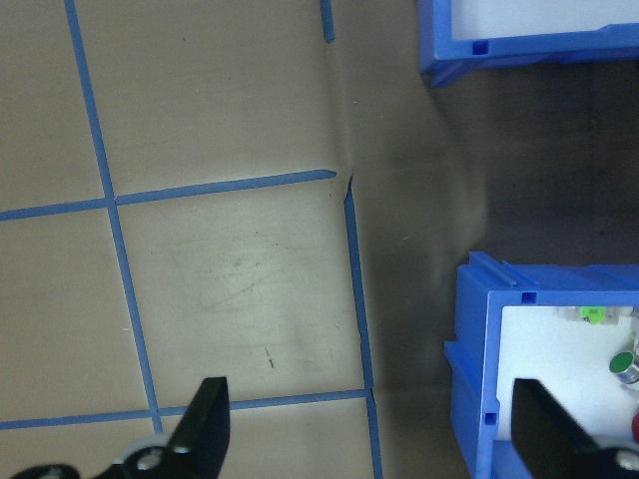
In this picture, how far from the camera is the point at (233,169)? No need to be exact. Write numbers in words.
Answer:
forty-seven centimetres
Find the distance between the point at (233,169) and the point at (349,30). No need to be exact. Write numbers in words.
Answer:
seventeen centimetres
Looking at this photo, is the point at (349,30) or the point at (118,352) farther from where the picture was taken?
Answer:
the point at (118,352)
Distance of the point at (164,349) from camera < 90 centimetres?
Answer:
yes
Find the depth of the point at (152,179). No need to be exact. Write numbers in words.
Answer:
forty-seven centimetres
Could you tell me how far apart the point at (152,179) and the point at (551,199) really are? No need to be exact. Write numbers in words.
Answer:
forty centimetres
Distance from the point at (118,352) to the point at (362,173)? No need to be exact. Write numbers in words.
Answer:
thirty-three centimetres
